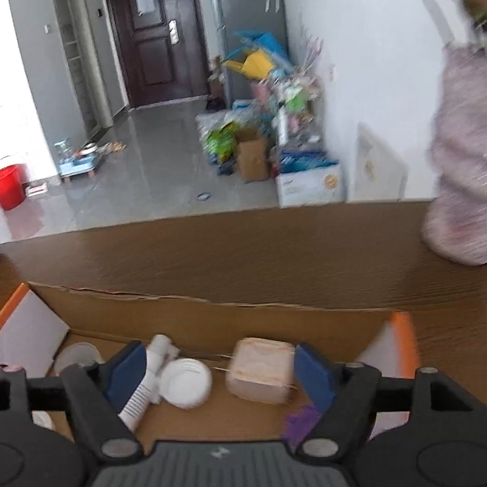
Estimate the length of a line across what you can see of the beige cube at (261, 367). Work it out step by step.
Real size ≈ 4.9 cm
Edge pixels: (256, 402), (266, 339)
Apparent size = √((266 - 256)² + (402 - 339)²) = 64 px
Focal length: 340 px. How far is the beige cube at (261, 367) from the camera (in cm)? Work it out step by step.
Distance from the camera = focal length · real size / apparent size = 340 · 4.9 / 64 = 26.0 cm
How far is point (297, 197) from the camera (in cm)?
155.8
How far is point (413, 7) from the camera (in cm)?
59.0
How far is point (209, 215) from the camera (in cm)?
46.6
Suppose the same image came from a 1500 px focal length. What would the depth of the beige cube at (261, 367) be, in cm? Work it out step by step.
Distance from the camera = focal length · real size / apparent size = 1500 · 4.9 / 64 = 114.8 cm
